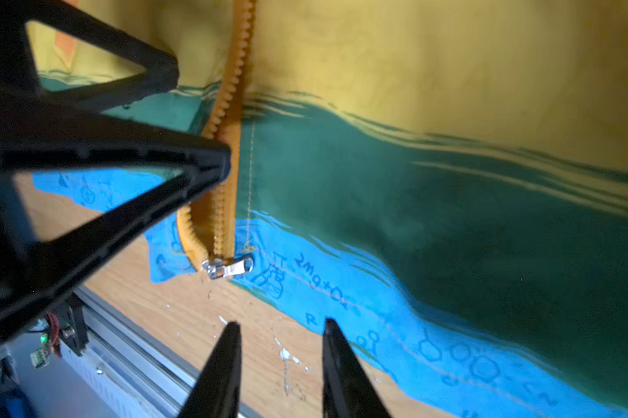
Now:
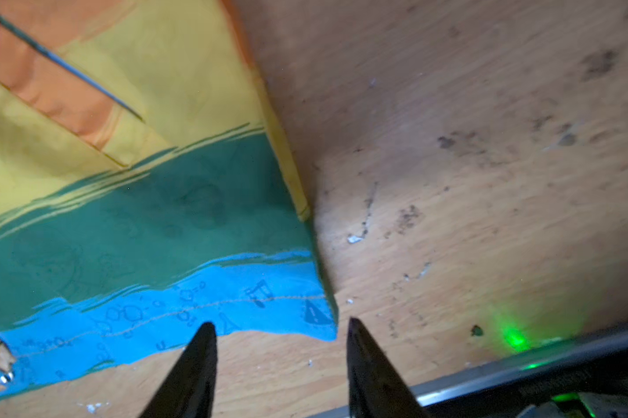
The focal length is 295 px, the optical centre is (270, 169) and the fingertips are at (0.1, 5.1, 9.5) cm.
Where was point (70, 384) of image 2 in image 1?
[283, 320]
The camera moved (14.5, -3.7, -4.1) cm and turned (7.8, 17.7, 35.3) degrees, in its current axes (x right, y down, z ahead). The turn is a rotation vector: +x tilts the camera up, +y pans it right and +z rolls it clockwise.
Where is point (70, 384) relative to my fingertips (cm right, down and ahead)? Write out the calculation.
Same point in image 1: (283, 320)
Lens distortion: small
Corrected for the turn = (283, 320) rotated by (-7.8, -17.7, -35.3) degrees = (298, 359)
Disparity in x = 298 - 70 = 228 px
Pixels from centre = 298 - 270 = 28 px
Depth = (focal length · move right - pixels from centre · move ahead) / disparity = (295 · 14.5 - 28 · (-4.1)) / 228 = (4277.5 - (-114.8)) / 228 = 4392.3 / 228 = 19.3 cm
Right of the camera ≈ -13.2 cm
Down from the camera ≈ 13.1 cm
From the fingertips = (right, down, depth) - fingertips = (-13.2, 13.1, 19.3) - (0.1, 5.1, 9.5) = (-13.3, 8.0, 9.8) cm
Between the fingers? no
